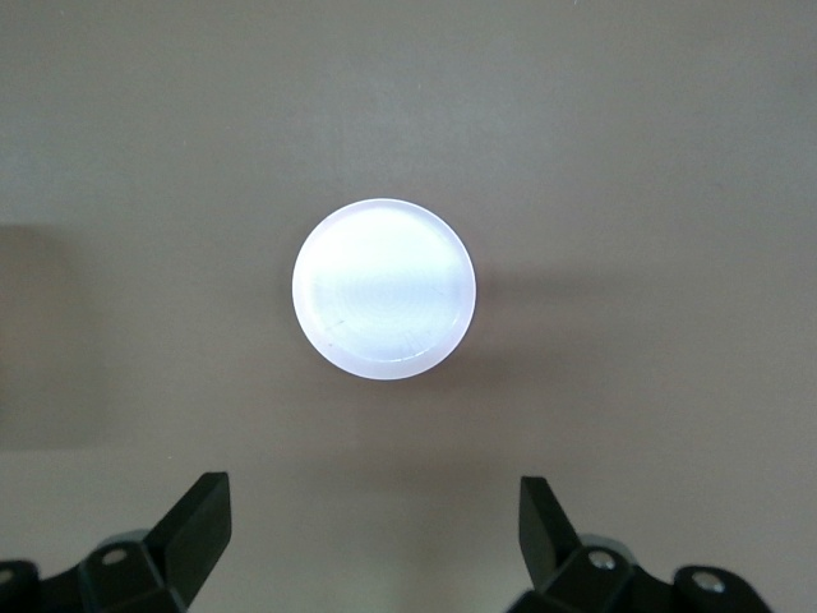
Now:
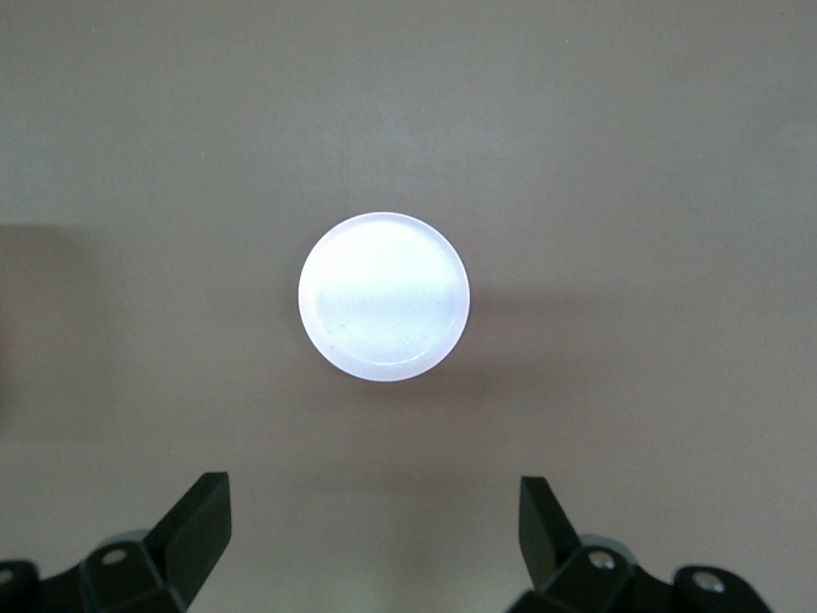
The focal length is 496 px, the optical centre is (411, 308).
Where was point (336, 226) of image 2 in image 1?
[330, 215]
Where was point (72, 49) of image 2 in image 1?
[39, 33]
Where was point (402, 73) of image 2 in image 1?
[396, 46]
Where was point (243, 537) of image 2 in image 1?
[246, 544]
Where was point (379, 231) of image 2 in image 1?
[377, 220]
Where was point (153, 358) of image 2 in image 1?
[144, 361]
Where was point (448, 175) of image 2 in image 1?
[449, 156]
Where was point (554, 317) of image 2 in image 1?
[568, 306]
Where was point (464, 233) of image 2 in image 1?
[467, 218]
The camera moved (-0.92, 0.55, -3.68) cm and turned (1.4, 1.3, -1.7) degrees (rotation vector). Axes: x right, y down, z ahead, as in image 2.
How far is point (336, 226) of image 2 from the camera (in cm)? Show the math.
In image 1: (330, 215)
Lens distortion: small
Without the rotation = (330, 215) rotated by (-1.4, -1.3, 1.7) degrees = (321, 225)
Shift in x = 321 - 336 = -15 px
Pixels from centre = 321 - 411 = -90 px
Depth = (focal length × move right - pixels from centre × move ahead) / shift = (496 × (-0.92) - (-90) × (-3.68)) / (-15) = (-456.32 - 331.2) / (-15) = -787.52 / (-15) = 52.5 cm
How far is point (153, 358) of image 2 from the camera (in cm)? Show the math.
In image 1: (144, 361)
Lens distortion: small
Without the rotation = (144, 361) rotated by (-1.4, -1.3, 1.7) degrees = (127, 366)
Shift in x = 127 - 153 = -26 px
Pixels from centre = 127 - 411 = -284 px
Depth = (focal length × move right - pixels from centre × move ahead) / shift = (496 × (-0.92) - (-284) × (-3.68)) / (-26) = (-456.32 - 1045.12) / (-26) = -1501.44 / (-26) = 57.7 cm
